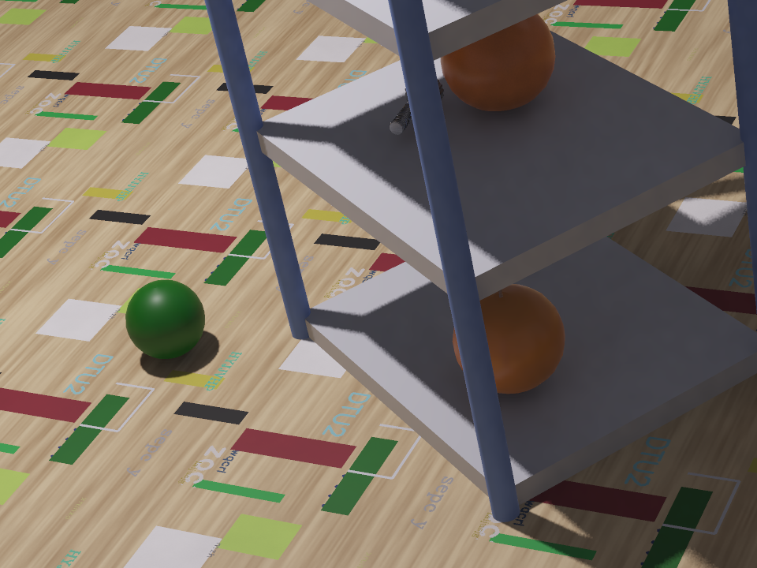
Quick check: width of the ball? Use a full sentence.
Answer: The real-world width of the ball is close to 0.06 m.
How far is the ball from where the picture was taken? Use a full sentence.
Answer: The distance between the lens and the ball is 1.32 m.
